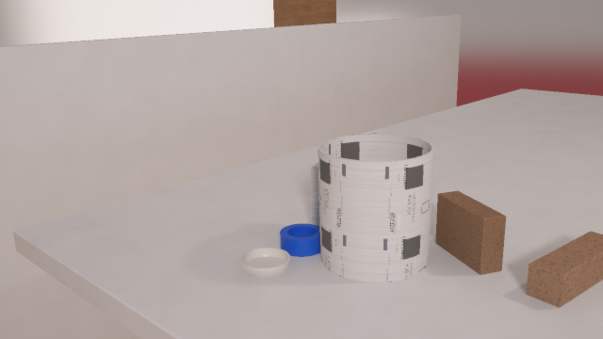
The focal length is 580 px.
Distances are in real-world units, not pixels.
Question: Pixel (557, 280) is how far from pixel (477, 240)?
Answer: 0.086 m

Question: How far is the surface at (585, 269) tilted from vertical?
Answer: 1 degree

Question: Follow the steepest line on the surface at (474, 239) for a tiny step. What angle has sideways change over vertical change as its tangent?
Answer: 0 degrees

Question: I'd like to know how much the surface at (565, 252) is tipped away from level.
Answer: 0 degrees

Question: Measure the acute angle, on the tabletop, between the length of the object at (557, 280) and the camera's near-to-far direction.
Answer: 51 degrees

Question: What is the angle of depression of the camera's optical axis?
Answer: 16 degrees

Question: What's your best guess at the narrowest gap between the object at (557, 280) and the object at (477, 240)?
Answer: 0.041 m

